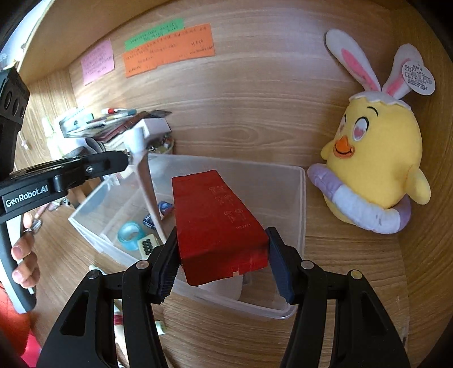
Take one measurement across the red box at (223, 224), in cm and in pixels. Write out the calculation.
Physical size ≈ 5.3 cm
Edges: (177, 233), (255, 218)
Apparent size = √((255 - 177)² + (233 - 218)²) = 79 px
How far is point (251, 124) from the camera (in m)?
0.295
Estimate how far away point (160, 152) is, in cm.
30.4
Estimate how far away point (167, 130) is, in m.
0.332
